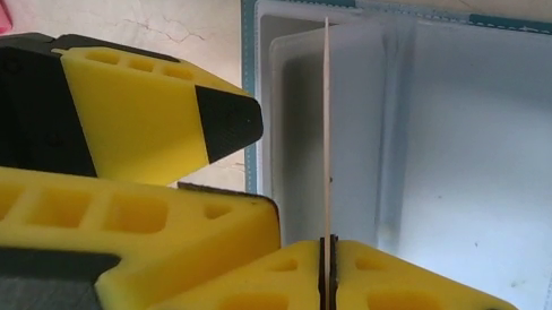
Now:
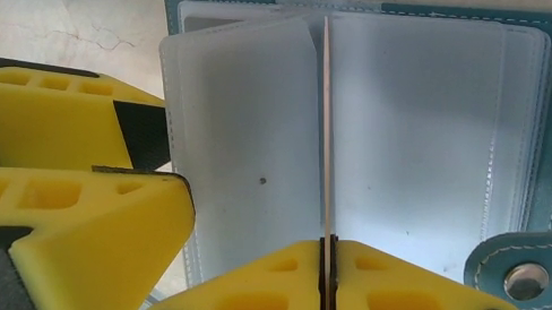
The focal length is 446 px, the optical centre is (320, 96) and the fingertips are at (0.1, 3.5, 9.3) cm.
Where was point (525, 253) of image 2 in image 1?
out of view
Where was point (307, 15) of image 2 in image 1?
[389, 21]
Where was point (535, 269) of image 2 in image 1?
out of view
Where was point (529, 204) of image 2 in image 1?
out of view
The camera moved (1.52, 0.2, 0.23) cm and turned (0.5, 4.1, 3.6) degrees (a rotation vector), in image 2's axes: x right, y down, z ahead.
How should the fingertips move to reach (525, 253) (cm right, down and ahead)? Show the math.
In image 1: out of view, so can't triangulate
Depth ~ 9.6 cm
Right of the camera = (x - centre x) * depth / focal length = (525 - 320) * 9.6 / 446 = 4.4 cm
Down from the camera = (y - centre y) * depth / focal length = (253 - 96) * 9.6 / 446 = 3.4 cm
From the fingertips = (right, down, depth) - fingertips = (4.4, 3.4, 9.6) - (0.1, 3.5, 9.3) = (4.3, -0.1, 0.3) cm
Would closing now pinch that exact spot? maybe
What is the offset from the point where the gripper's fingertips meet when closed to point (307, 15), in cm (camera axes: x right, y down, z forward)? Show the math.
In image 1: (389, 21)
Lens distortion: small
Corrected for the turn = (389, 21) rotated by (-0.5, -4.1, -3.6) degrees = (352, 22)
Parallax in x = 352 - 307 = 45 px
Pixels from centre = 352 - 320 = 32 px
Depth = (focal length * move right - pixels from centre * move ahead) / parallax = (446 * 1.52 - 32 * 0.23) / 45 = (677.92 - 7.36) / 45 = 670.56 / 45 = 14.9 cm
Right of the camera = (x - centre x) * depth / focal length = (307 - 320) * 14.9 / 446 = -0.4 cm
Down from the camera = (y - centre y) * depth / focal length = (15 - 96) * 14.9 / 446 = -2.7 cm
From the fingertips = (right, down, depth) - fingertips = (-0.4, -2.7, 14.9) - (0.1, 3.5, 9.3) = (-0.5, -6.2, 5.6) cm
Would closing now pinch that exact spot? no
